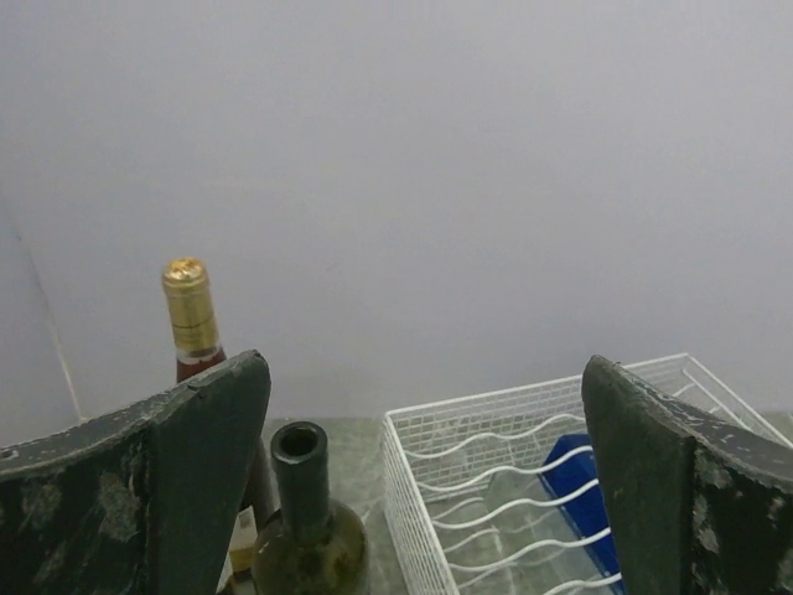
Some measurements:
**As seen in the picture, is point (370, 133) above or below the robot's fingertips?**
above

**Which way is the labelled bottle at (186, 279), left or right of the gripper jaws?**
left

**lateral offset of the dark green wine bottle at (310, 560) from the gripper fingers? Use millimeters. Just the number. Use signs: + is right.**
-78

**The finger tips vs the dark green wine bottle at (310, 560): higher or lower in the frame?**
higher

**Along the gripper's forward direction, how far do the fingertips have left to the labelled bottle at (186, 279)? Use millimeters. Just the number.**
154

